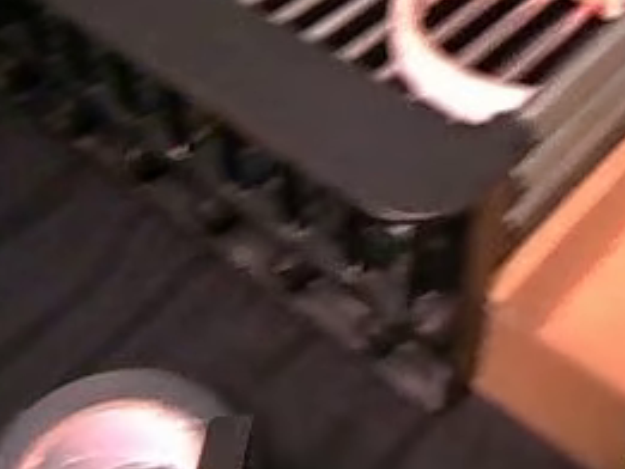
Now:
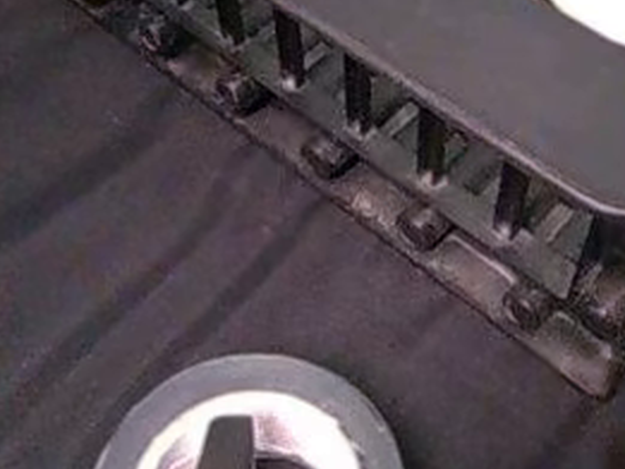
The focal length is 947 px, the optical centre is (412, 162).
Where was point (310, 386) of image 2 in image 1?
[175, 395]
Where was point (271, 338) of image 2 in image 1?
[152, 369]
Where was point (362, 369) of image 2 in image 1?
[231, 394]
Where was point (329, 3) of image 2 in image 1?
[187, 67]
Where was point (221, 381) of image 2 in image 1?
[98, 392]
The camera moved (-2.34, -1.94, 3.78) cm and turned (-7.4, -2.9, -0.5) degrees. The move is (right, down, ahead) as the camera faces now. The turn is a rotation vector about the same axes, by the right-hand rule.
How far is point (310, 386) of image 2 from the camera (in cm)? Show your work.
Match in image 1: (175, 395)
Lens distortion: small
Without the rotation = (175, 395) rotated by (7.4, 2.9, 0.5) degrees = (229, 265)
Parallax in y = 265 - 386 = -121 px
Pixels from centre = 265 - 162 = 103 px
Depth = (focal length * move down - pixels from centre * move ahead) / parallax = (947 * (-1.94) - 103 * 3.78) / (-121) = (-1837.18 - 389.34) / (-121) = -2226.52 / (-121) = 18.4 cm
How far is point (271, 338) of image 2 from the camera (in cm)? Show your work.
Match in image 1: (152, 369)
Lens distortion: small
Without the rotation = (152, 369) rotated by (7.4, 2.9, 0.5) degrees = (206, 240)
Parallax in y = 240 - 338 = -98 px
Pixels from centre = 240 - 162 = 78 px
Depth = (focal length * move down - pixels from centre * move ahead) / parallax = (947 * (-1.94) - 78 * 3.78) / (-98) = (-1837.18 - 294.84) / (-98) = -2132.02 / (-98) = 21.8 cm
